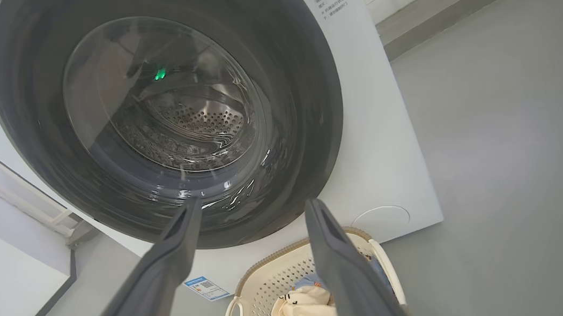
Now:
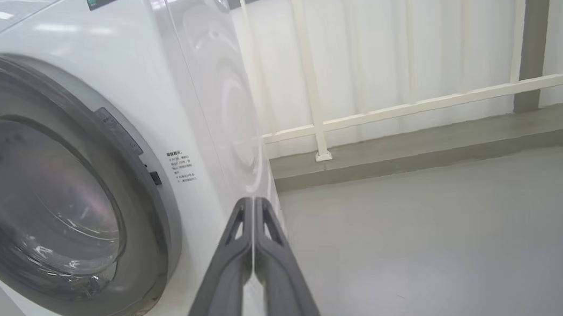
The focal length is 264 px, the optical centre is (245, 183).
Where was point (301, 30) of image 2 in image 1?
out of view
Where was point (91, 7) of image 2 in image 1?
out of view
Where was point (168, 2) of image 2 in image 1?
out of view
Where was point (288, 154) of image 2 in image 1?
hidden
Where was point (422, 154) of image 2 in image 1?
out of view
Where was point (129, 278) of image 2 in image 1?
[287, 169]
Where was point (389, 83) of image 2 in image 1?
out of view
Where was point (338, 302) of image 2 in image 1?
[470, 151]
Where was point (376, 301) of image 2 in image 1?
[514, 132]
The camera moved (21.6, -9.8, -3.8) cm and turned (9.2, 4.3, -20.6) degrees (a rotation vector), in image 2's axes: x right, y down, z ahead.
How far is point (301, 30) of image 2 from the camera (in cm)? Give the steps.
In image 1: out of view, so can't triangulate
Depth by eye ≈ 106.6 cm
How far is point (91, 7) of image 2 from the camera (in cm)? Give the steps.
In image 1: out of view, so can't triangulate
Depth by eye ≈ 28.8 cm
